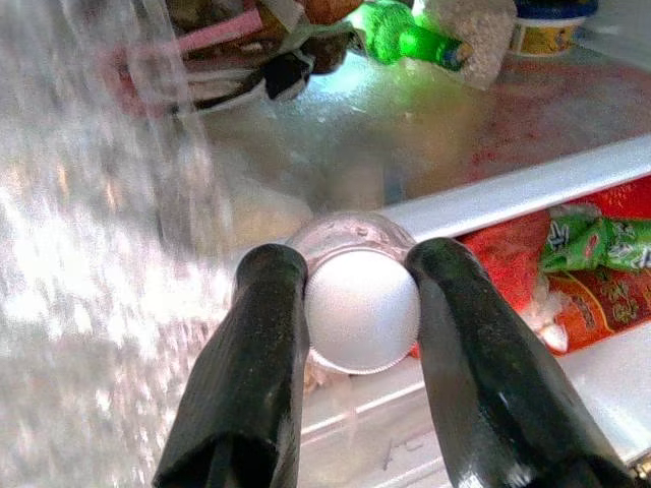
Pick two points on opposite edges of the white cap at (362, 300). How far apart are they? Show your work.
True size ≈ 2.8 cm
Edge pixels: (362, 250), (362, 373)
Size in the image = 373 - 250 = 123 px
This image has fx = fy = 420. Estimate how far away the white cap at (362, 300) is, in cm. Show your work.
Distance = focal length * true size / size in the image = 420 * 2.8 / 123 = 9.6 cm
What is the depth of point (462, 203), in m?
0.285
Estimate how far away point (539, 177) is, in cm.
30.3
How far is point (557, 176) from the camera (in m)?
0.304
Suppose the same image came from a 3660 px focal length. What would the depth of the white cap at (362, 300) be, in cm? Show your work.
Distance = focal length * true size / size in the image = 3660 * 2.8 / 123 = 83.3 cm
